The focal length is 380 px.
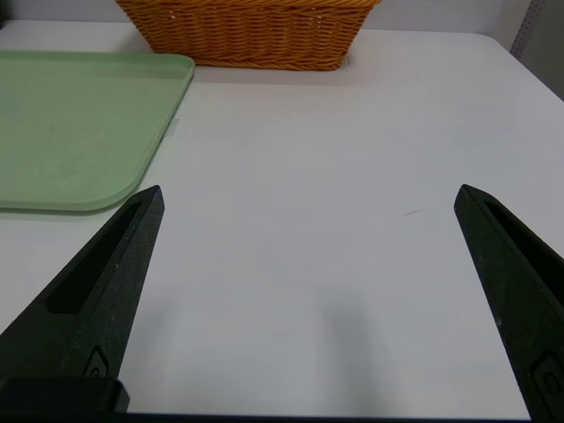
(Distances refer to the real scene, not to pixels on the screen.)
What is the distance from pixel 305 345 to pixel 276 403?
0.03 metres

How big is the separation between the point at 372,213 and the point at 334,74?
0.24 m

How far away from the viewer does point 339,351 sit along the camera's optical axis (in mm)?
191

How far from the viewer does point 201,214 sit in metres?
0.26

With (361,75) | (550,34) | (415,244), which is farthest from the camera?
(550,34)

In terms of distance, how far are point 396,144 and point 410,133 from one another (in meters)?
0.03

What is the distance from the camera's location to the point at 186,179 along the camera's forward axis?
29.3cm

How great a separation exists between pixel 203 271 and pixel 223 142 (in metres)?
0.14

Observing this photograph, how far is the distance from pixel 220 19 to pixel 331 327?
0.34 metres

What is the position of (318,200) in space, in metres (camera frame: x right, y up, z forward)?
(0.026, 0.008, 0.278)

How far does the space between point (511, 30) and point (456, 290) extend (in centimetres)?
53.9

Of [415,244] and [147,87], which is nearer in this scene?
[415,244]

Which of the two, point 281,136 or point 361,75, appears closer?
point 281,136

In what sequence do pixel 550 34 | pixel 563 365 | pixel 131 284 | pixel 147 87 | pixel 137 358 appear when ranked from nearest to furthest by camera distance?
pixel 563 365 < pixel 131 284 < pixel 137 358 < pixel 147 87 < pixel 550 34

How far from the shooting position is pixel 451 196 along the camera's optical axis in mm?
285

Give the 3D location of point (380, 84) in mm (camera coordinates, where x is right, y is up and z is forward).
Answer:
(111, 142, 429)

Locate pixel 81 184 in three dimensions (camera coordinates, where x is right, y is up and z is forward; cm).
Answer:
(-15.0, 2.0, 28.2)

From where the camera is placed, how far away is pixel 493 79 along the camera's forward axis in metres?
0.45

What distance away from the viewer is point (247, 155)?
31.9 centimetres

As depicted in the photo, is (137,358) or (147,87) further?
(147,87)

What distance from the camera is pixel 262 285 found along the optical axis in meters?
0.22

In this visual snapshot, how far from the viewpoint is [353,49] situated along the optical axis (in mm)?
514

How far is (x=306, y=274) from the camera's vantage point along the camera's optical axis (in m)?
0.23
